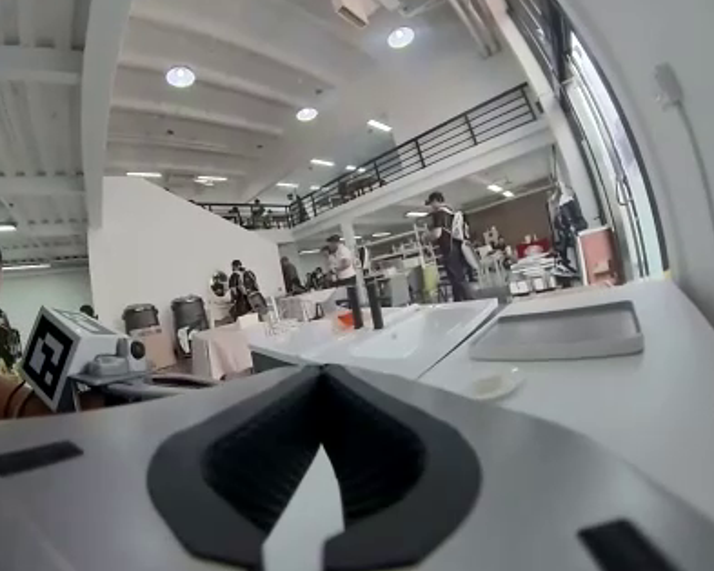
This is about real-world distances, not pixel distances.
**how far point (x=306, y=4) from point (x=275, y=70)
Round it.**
Approximately 1.5 metres.

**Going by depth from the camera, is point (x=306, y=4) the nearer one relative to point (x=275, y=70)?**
Yes

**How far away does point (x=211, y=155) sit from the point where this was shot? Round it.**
Its depth is about 5.8 metres.

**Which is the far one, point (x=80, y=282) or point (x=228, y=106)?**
Point (x=228, y=106) is the more distant one.

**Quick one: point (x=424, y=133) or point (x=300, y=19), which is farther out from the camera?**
That would be point (x=424, y=133).

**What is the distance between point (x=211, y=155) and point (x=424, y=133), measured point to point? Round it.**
I'd say 5.2 metres.

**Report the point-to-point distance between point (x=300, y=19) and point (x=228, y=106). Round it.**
Around 2.5 metres, point to point.

